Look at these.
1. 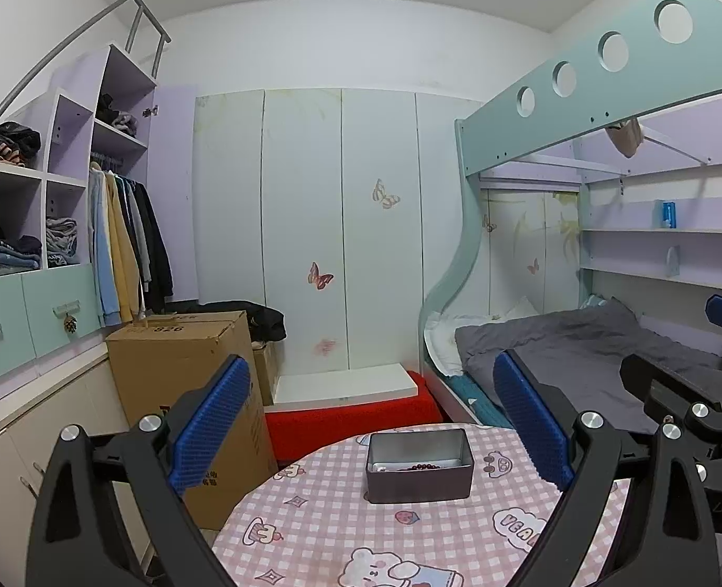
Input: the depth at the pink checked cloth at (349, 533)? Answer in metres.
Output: 0.330 meters
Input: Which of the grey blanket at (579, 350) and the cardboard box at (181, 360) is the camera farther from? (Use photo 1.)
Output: the grey blanket
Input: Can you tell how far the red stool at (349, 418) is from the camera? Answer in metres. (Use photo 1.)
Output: 1.292 meters
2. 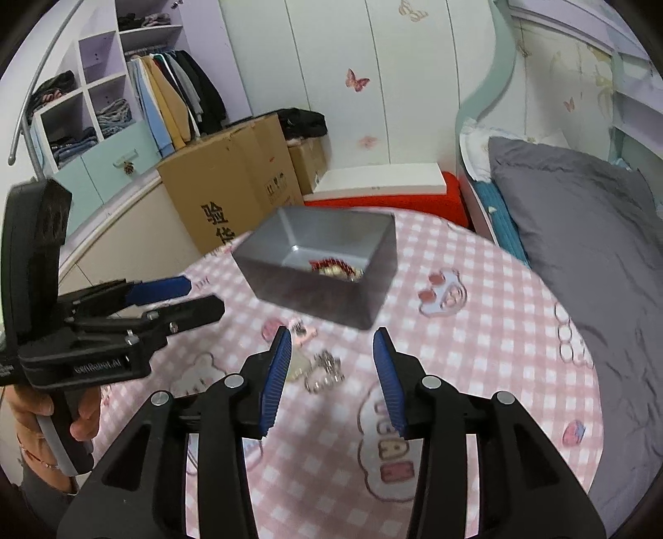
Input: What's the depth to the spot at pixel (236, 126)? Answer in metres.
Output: 0.847 meters
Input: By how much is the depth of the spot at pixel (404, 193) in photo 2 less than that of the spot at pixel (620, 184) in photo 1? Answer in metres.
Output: 0.260 meters
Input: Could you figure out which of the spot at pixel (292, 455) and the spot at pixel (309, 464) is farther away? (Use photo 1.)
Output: the spot at pixel (292, 455)
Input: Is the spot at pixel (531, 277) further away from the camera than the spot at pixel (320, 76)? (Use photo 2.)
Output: no
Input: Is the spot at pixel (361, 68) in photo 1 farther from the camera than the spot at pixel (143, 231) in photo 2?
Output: yes
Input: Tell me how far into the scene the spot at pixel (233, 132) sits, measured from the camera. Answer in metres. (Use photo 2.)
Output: 0.683 meters
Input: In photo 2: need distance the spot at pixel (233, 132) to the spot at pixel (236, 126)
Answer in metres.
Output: 0.219 meters
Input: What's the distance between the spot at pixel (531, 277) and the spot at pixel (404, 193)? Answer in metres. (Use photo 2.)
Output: 0.941 meters
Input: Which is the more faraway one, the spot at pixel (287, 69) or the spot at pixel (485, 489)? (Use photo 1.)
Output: the spot at pixel (287, 69)
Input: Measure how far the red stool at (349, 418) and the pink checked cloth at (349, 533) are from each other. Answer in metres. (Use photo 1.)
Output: 0.987 meters
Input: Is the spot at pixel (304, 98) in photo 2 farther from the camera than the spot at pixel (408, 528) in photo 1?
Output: yes
